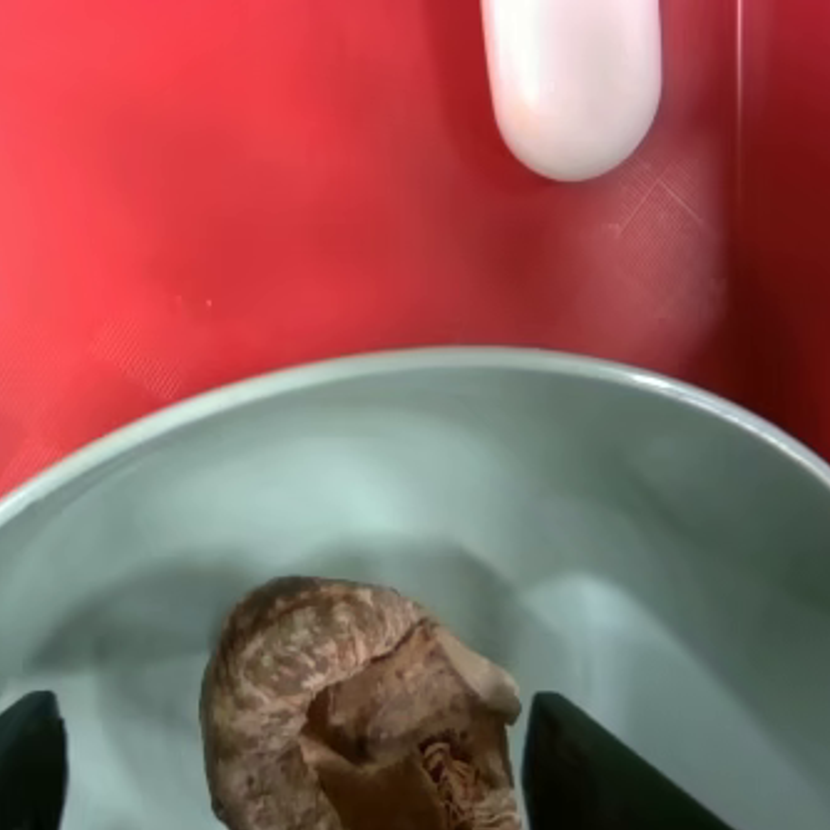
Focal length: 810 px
Q: Looking down the gripper's axis, how far ahead of the tips is the pale green bowl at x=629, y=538 (mm)?
A: ~21 mm.
Q: Operator check: the pale green bowl left or right of TCP?
A: Right.
